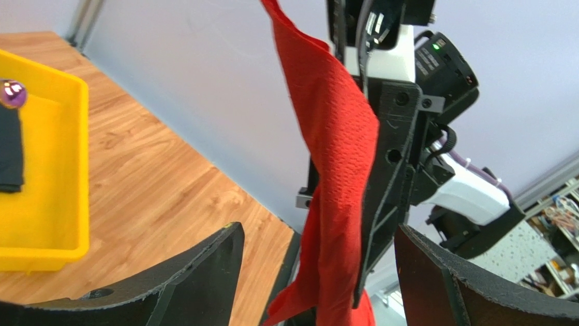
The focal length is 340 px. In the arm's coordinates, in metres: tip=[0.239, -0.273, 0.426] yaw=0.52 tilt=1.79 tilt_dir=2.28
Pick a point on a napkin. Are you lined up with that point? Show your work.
Napkin: at (338, 156)
Going straight down, the gripper lands at: (318, 232)
Error right in the image ≈ -0.016 m, ignoring height (the point only appears right of the landing spot because of the viewpoint)
Error up in the image ≈ 0.006 m
Image right, in the arm's axes = (cos(yaw), sin(yaw)) = (cos(0.52), sin(0.52)) = (0.868, 0.497)
Image up, in the arm's axes = (-sin(yaw), cos(yaw)) = (-0.497, 0.868)
Move = error right × image right + error up × image up = -0.016 × (0.868, 0.497) + 0.006 × (-0.497, 0.868) = (-0.017, -0.003) m
Goal = tip + move = (0.239, -0.273) + (-0.017, -0.003) = (0.222, -0.276) m
Distance to move = √((-0.017)² + (-0.003)²) = 0.017 m
Lined up (within 0.02 m)? 0.017 < 0.02, so yes
